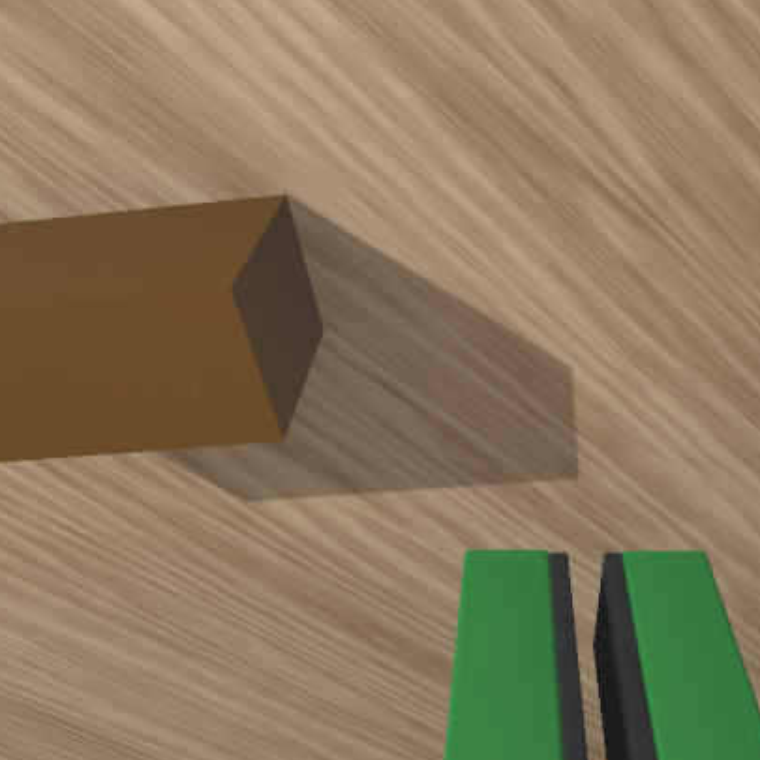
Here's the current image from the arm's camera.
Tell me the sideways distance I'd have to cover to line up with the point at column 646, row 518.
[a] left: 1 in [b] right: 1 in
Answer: b
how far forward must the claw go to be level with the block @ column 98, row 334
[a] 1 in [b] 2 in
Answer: a
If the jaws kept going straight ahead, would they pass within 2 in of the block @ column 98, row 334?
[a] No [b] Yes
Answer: a
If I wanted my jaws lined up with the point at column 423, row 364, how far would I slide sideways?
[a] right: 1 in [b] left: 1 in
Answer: b
